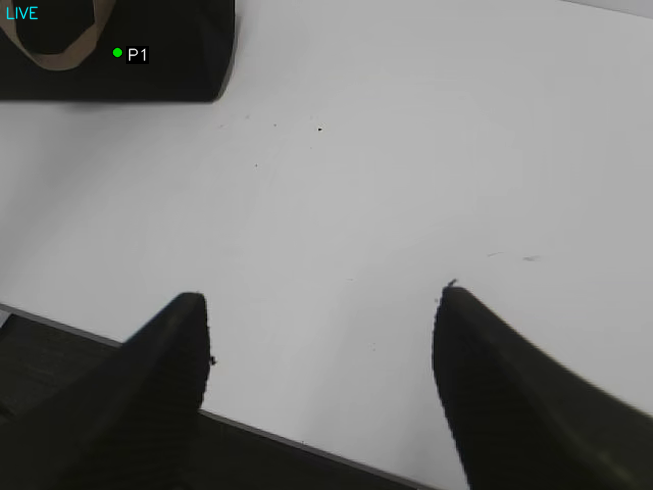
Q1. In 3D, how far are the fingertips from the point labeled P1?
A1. 0.422 meters

